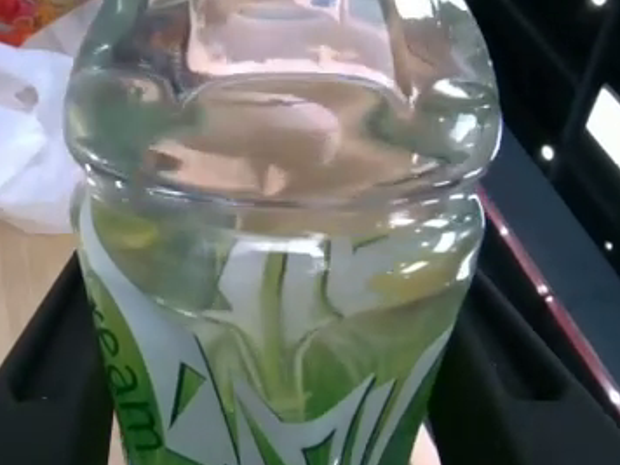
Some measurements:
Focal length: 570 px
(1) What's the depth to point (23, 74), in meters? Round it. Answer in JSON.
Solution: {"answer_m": 0.31}
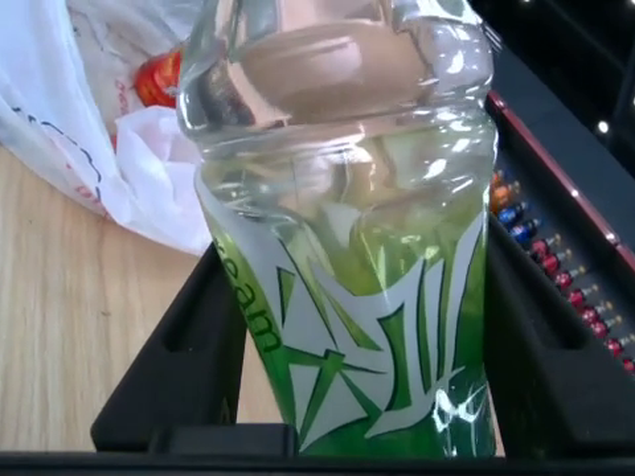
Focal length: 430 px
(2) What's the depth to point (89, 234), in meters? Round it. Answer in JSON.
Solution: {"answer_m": 0.24}
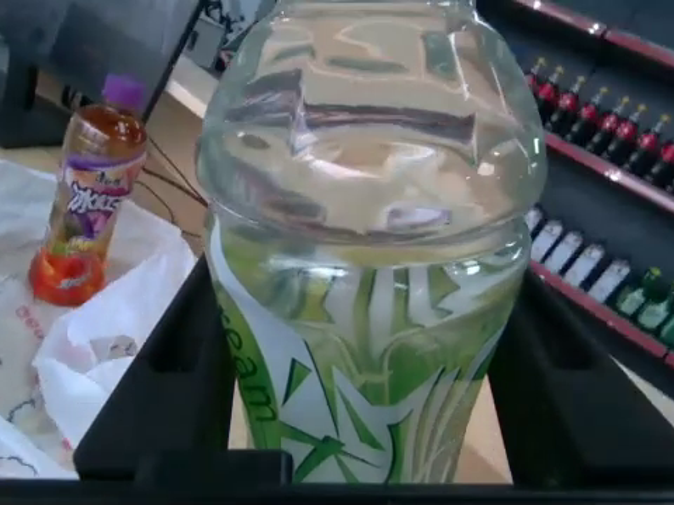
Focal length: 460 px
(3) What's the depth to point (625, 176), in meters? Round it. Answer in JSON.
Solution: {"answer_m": 1.68}
